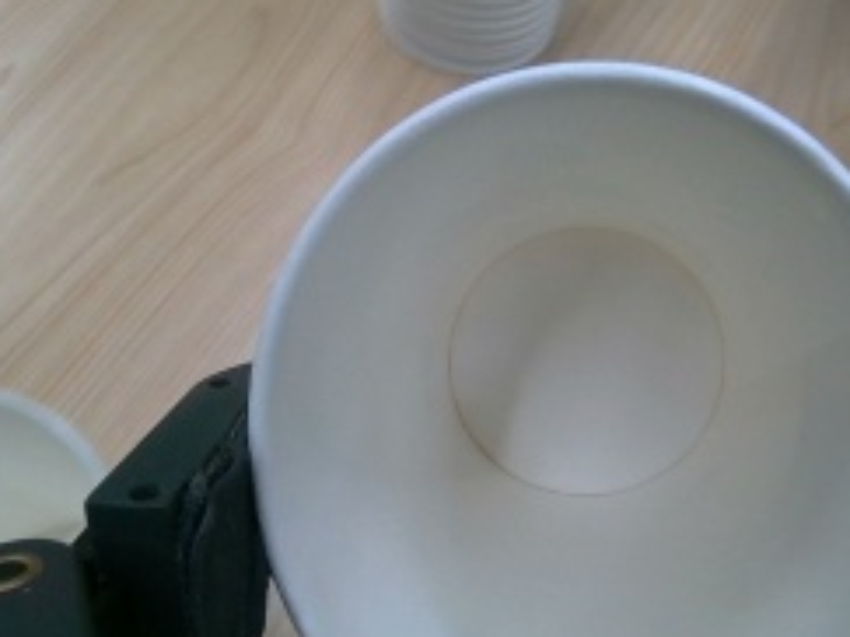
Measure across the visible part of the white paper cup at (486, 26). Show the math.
Actual size: about 6.6 cm
Edges: (386, 26), (557, 26)
Size in pixels = 557 - 386 = 171 px
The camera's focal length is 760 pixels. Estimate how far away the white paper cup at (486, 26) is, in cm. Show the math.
Depth = focal length * actual size / size in pixels = 760 * 6.6 / 171 = 29.3 cm
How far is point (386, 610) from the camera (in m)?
0.09
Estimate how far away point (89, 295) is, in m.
0.24
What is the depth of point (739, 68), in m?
0.31
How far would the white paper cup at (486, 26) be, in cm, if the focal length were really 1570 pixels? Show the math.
Depth = focal length * actual size / size in pixels = 1570 * 6.6 / 171 = 60.6 cm
